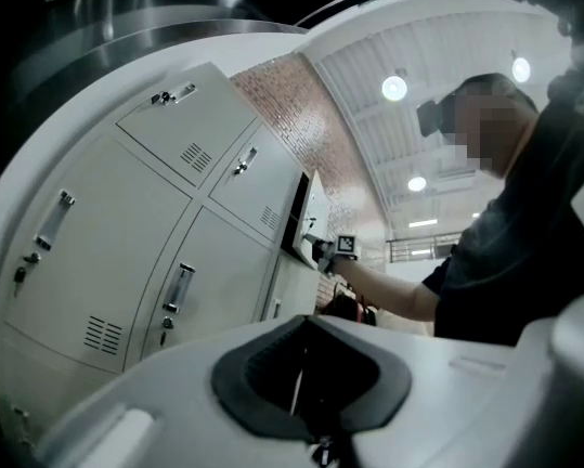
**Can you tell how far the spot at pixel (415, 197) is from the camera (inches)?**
It's about 209.2 in away.

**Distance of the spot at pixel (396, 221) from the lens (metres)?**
Its depth is about 6.529 m.

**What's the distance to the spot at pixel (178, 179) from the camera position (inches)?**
Maybe 12.7 in.

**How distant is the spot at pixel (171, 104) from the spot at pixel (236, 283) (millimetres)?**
Somewhere around 511 mm.

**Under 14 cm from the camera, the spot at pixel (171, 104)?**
nope

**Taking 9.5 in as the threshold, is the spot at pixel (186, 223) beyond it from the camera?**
yep

